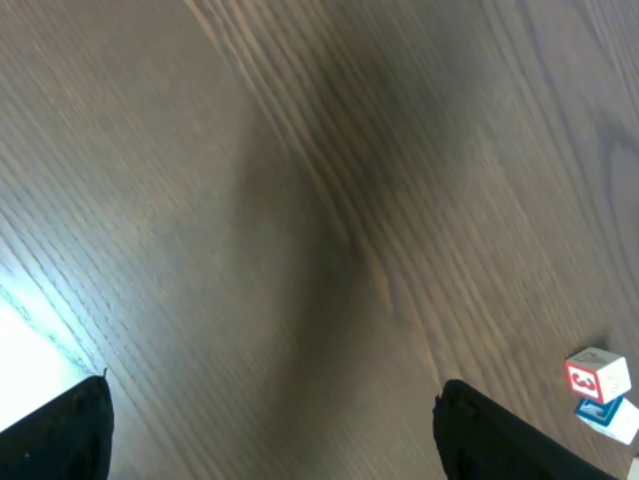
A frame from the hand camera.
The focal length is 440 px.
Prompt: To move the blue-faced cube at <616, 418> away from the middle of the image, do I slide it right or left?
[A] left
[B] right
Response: B

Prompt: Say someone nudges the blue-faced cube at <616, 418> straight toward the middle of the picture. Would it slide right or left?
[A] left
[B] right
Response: A

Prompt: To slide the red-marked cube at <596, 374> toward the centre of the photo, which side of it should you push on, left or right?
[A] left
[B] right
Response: B

